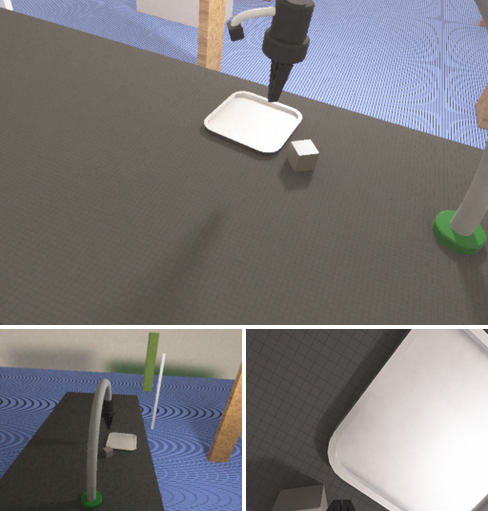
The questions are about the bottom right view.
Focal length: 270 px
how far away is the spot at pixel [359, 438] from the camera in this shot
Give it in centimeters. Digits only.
26.6
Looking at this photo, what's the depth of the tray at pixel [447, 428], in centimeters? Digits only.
27.2
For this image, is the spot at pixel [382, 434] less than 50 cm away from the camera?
Yes
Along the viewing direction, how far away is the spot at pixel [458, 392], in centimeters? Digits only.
26.4
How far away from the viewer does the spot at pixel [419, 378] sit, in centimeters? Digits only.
25.8
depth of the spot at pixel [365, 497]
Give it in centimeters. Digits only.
28.6
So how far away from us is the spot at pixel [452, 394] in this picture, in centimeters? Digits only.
26.4
